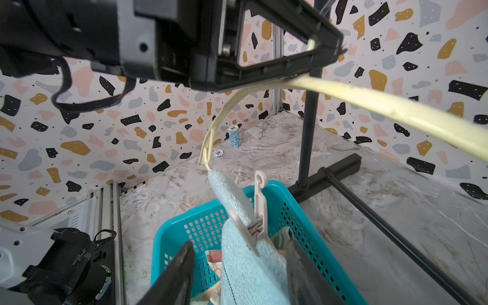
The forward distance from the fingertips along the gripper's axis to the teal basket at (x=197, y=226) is 17.8 cm.
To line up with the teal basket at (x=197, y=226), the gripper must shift left.
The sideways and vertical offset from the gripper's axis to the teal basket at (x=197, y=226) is 8.8 cm left and 18.7 cm down.
